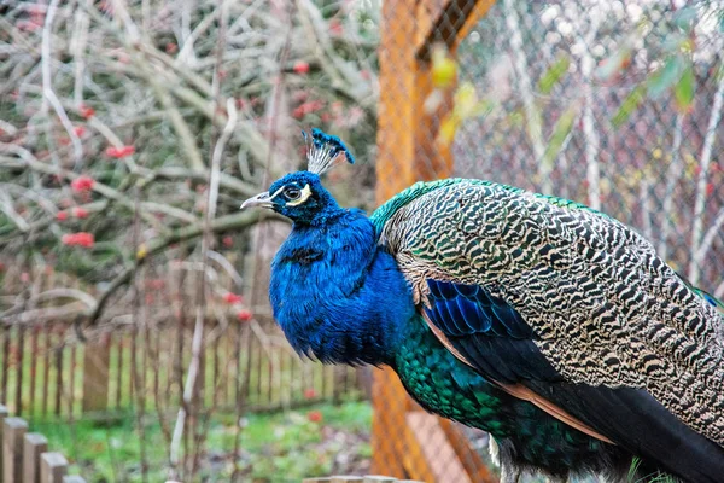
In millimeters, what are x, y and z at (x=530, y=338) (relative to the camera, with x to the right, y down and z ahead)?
(377, 217, 1930)

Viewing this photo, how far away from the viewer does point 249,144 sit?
4.20 m

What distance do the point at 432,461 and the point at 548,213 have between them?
128 cm

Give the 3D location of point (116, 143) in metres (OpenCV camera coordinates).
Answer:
(-1.09, -0.44, 3.84)

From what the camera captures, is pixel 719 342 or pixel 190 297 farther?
pixel 190 297

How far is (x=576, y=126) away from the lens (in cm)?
310

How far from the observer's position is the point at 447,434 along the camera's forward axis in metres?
3.04

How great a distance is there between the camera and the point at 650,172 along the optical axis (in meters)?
3.18

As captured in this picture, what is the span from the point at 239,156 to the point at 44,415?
218 cm

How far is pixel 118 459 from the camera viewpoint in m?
4.40

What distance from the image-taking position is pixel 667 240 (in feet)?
10.1

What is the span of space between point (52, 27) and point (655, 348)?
346 centimetres

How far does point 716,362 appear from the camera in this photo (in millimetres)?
1998

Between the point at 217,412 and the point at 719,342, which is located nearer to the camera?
the point at 719,342

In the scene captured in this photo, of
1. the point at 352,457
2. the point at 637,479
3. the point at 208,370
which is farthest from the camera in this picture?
the point at 208,370

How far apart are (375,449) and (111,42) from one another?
9.31 ft

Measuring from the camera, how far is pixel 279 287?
2098 millimetres

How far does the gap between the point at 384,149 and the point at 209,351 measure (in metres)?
3.32

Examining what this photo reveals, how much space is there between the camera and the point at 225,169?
4.86 meters

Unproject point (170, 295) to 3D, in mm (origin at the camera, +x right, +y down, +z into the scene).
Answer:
(-1206, 339, 5434)

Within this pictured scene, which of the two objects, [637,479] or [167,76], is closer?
[637,479]

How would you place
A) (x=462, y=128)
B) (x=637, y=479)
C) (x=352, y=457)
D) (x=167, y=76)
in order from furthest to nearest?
(x=352, y=457) > (x=167, y=76) > (x=462, y=128) > (x=637, y=479)

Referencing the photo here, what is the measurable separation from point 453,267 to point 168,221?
3.10 metres
